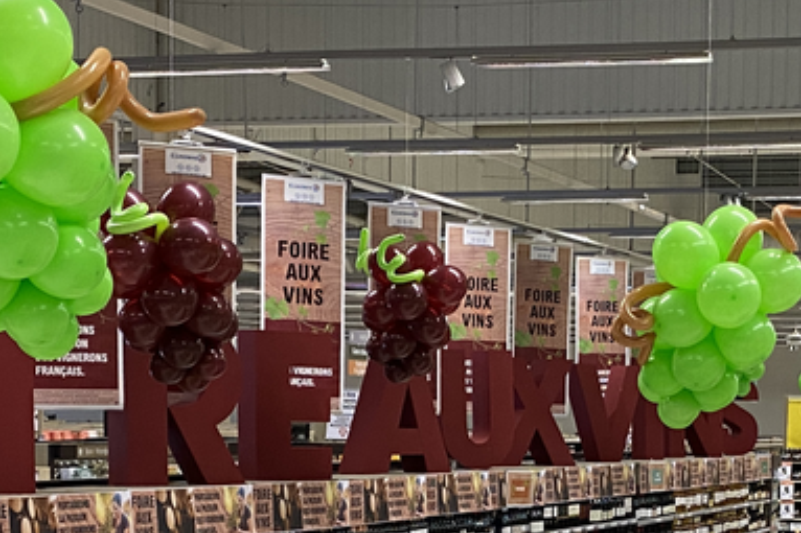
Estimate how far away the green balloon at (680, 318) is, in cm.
693.0
